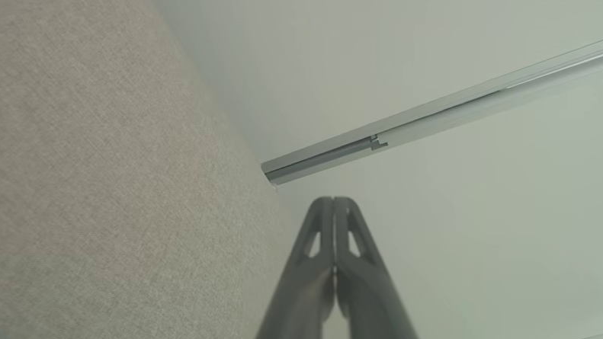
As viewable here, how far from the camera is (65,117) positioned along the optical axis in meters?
0.21

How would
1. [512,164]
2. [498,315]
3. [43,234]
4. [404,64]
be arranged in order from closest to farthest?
[43,234] → [404,64] → [512,164] → [498,315]

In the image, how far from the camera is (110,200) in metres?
0.22

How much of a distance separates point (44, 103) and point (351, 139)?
61.7 centimetres

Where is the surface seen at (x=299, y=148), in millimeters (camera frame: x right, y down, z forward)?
(-2, -42, 779)

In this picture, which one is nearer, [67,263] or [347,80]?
[67,263]

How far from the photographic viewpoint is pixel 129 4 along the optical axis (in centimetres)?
31.9

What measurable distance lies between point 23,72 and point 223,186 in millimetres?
175

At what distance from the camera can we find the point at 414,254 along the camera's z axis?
95.9 centimetres

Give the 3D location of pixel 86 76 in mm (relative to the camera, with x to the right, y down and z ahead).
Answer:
(-127, -55, 236)

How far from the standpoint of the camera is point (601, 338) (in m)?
1.15

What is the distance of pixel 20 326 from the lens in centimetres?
15.4

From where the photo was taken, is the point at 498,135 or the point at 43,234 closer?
the point at 43,234

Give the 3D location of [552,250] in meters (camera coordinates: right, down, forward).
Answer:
(0.677, 0.218, 0.937)

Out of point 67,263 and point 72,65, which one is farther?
point 72,65

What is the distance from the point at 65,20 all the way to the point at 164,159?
101 mm

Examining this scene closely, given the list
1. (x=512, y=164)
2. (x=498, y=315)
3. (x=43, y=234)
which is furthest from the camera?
(x=498, y=315)

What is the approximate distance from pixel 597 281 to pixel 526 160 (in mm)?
562

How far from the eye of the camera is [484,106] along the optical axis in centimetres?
72.8

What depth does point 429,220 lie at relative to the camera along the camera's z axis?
35.09 inches

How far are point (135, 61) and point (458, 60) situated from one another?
1.867ft

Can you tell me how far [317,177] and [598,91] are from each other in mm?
598

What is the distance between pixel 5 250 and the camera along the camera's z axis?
159 millimetres
